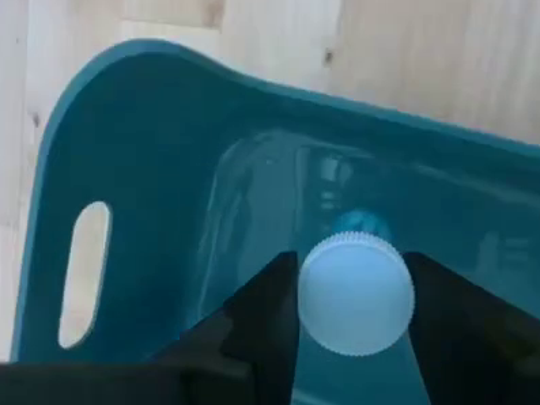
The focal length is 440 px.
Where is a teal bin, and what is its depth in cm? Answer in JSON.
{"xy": [233, 163], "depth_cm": 17.8}
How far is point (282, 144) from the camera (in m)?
0.173
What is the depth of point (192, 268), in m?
0.182
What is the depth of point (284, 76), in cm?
17.3
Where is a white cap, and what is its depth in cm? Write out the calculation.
Position in the image: (357, 296)
Edge pixels: (356, 233), (356, 355)
Size in pixels = 355 - 233 = 122 px
Real size: about 2.7 cm
Depth = focal length * real size / size in pixels = 440 * 2.7 / 122 = 9.7 cm
